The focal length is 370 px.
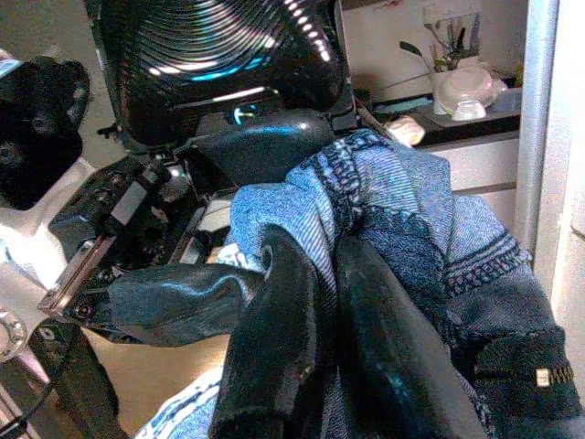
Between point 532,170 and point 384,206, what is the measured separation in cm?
29.3

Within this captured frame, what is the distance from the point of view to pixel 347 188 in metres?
0.096

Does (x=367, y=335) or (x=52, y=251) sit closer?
(x=367, y=335)

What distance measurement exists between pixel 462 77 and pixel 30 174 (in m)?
1.113

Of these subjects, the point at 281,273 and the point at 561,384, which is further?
the point at 561,384

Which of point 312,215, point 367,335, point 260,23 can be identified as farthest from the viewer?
point 260,23

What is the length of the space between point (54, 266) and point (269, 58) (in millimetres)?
610

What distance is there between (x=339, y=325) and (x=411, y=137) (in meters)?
0.916

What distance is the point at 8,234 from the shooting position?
0.139m

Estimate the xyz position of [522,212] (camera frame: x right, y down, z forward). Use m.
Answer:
(0.214, -0.002, 0.344)

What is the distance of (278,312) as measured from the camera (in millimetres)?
63

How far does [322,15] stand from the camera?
0.638m

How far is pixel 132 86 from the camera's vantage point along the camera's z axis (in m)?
0.718

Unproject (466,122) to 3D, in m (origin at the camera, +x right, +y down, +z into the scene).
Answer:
(0.412, -0.218, 0.875)

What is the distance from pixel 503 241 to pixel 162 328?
109mm

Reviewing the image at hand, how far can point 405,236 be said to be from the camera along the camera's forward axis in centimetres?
9.6

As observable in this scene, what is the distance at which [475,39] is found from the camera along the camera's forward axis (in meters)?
1.047

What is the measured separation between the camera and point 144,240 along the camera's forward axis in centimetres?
14.8

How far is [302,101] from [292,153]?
2.087ft

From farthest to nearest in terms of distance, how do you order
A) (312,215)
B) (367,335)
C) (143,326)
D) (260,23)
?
1. (260,23)
2. (143,326)
3. (312,215)
4. (367,335)

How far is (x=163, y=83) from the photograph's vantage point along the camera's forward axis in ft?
2.321

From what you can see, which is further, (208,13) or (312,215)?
(208,13)

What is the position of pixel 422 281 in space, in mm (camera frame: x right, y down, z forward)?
(33, 17, 94)
